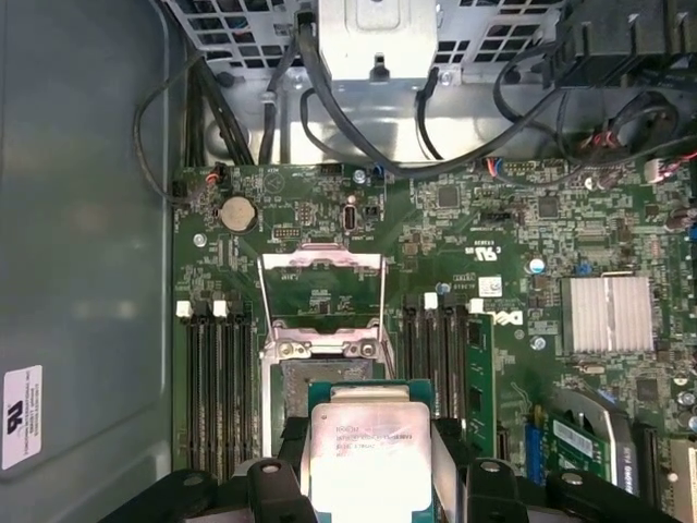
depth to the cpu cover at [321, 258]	9.8 in.
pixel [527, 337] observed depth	9.7 in.
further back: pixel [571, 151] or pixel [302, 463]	Pixel [571, 151].
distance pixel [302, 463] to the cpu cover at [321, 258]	5.5 in.
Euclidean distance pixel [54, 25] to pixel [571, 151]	10.2 in.
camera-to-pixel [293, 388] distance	9.6 in.
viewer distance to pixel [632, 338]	9.2 in.
